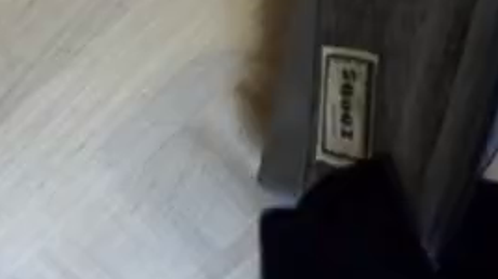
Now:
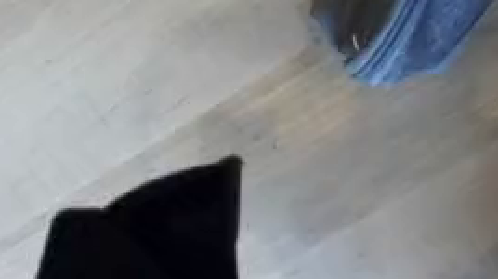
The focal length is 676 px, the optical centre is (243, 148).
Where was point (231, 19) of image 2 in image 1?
[144, 201]
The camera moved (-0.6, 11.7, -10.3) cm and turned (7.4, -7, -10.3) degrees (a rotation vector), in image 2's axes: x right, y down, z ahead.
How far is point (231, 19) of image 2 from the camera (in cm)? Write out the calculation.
In image 1: (144, 201)
Lens distortion: small
Corrected for the turn = (144, 201) rotated by (-7.4, 7, 10.3) degrees = (210, 277)
Shift in y = 277 - 19 = 258 px
Pixels from centre = 277 - 148 = 129 px
Depth = (focal length * move down - pixels from centre * move ahead) / shift = (676 * 11.7 - 129 * (-10.3)) / 258 = (7909.2 - (-1328.7)) / 258 = 9237.9 / 258 = 35.8 cm
